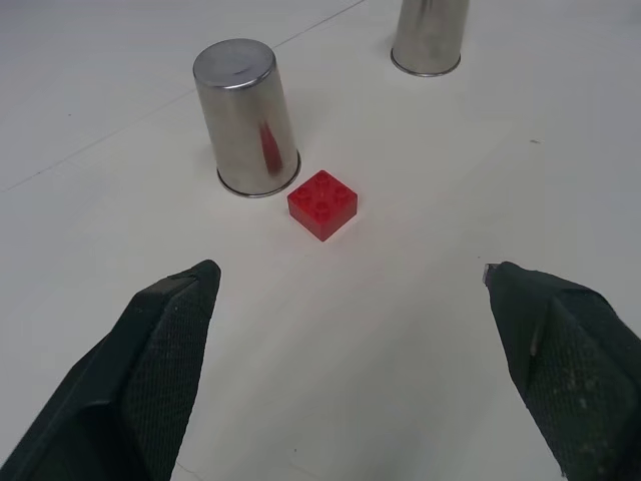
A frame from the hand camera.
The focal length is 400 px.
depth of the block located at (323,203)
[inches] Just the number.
9.4
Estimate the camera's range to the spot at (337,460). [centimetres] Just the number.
16.5
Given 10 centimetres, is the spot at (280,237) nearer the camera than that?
No
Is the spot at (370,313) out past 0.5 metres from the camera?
No
